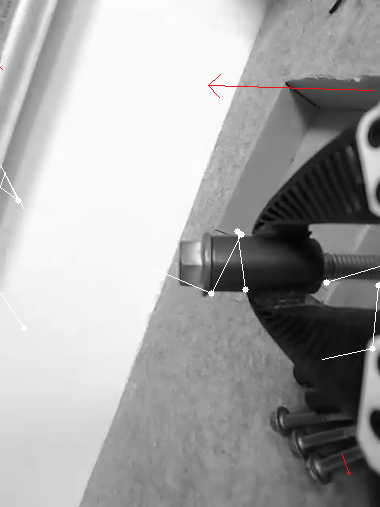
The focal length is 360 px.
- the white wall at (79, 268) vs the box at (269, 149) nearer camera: The box
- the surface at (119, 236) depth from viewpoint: 17.3 inches
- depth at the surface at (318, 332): 3.5 inches
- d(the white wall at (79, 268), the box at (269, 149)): 10.0 inches
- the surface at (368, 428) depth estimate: 2.7 inches
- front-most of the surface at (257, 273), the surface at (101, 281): The surface at (257, 273)
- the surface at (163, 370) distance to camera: 18.0 inches
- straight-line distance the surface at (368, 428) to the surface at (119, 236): 15.5 inches
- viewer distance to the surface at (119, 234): 17.3 inches
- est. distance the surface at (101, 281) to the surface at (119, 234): 2.4 inches
